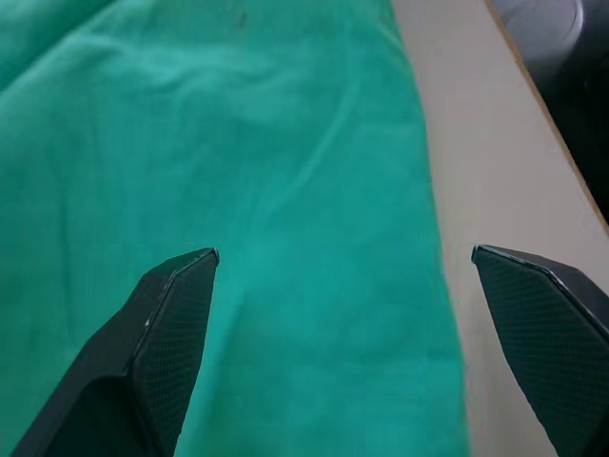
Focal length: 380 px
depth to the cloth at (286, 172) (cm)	14.1
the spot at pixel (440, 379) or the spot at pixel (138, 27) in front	spot at pixel (440, 379)
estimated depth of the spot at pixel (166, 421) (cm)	6.7
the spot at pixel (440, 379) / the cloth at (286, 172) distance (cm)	8.7
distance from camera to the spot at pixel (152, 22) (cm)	16.8
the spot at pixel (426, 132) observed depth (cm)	15.7
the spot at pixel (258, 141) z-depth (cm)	14.6
